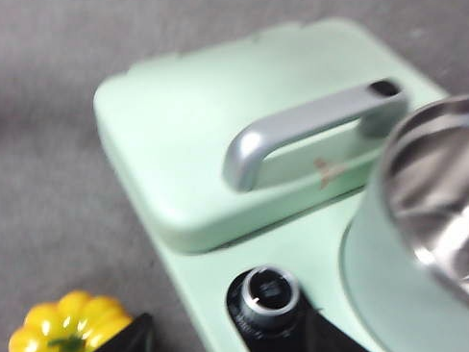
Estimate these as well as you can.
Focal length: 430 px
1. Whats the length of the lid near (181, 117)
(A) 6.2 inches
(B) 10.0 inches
(B)
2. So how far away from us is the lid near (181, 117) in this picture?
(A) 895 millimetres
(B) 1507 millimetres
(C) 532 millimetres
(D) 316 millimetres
(D)
